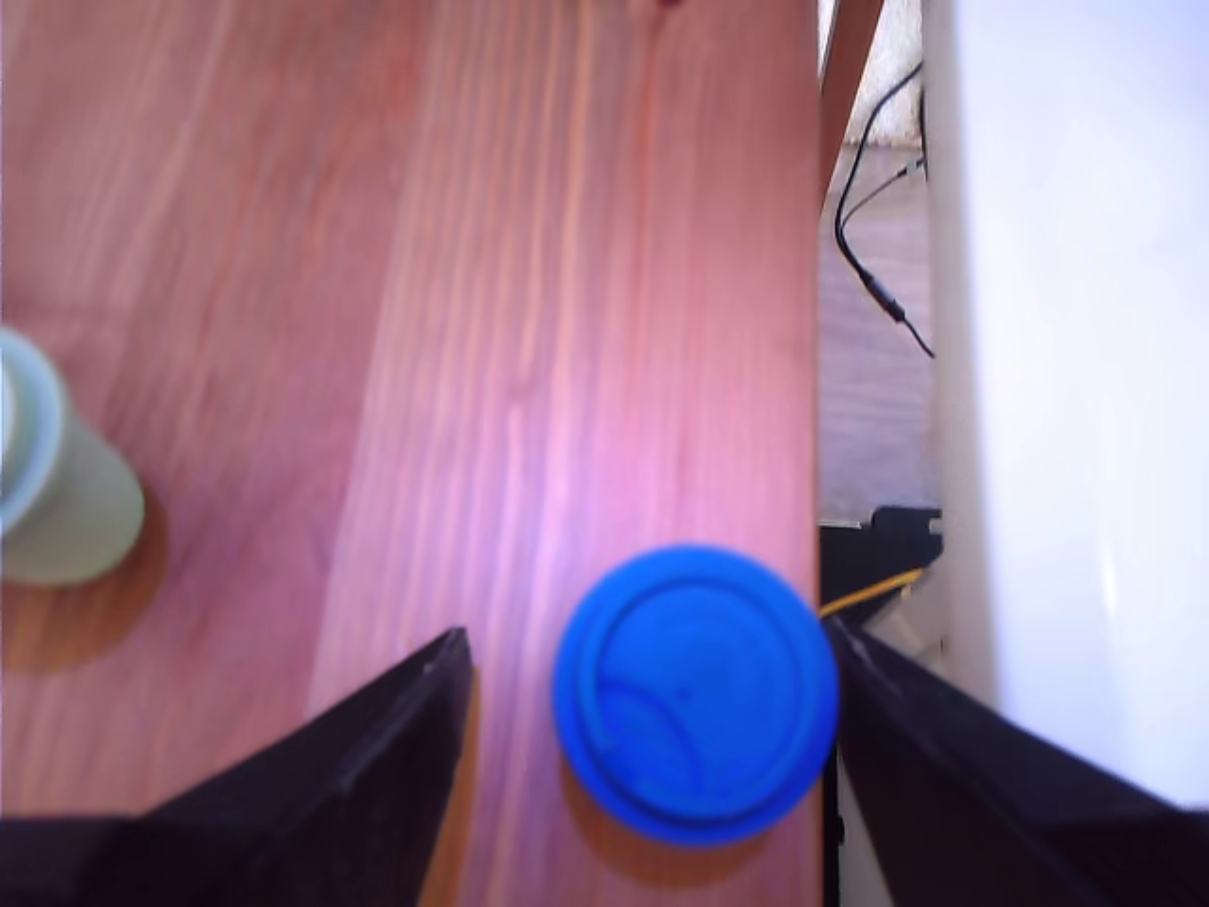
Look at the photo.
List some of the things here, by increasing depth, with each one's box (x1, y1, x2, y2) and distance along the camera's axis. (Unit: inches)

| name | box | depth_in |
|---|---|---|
| blue bottle cap | [553, 546, 839, 845] | 4.1 |
| black cable | [833, 62, 935, 359] | 40.6 |

